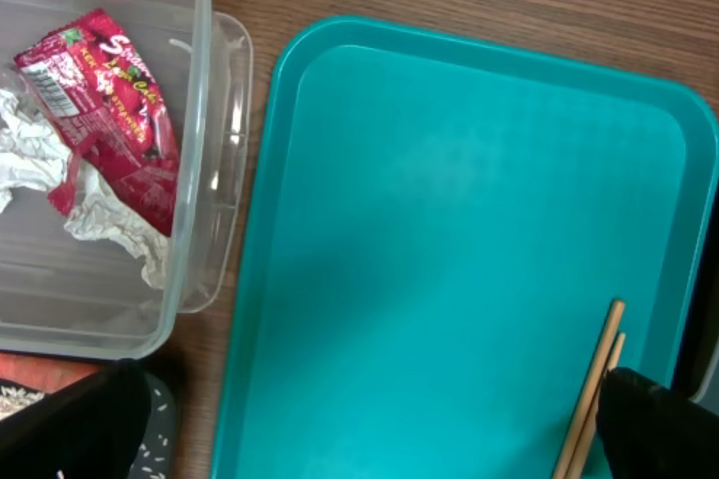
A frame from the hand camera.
**Relative to the gripper, is the red wrapper near (85, 70) on the left?
[A] Yes
[B] No**
[A] Yes

**From what the wrist cam shows, up or down to be dead-on the red wrapper near (85, 70)?
[A] down
[B] up**
[B] up

**How far ahead of the fingertips, along the approach axis, is the red wrapper near (85, 70)?
[A] 127 millimetres
[B] 209 millimetres
[C] 77 millimetres**
[B] 209 millimetres

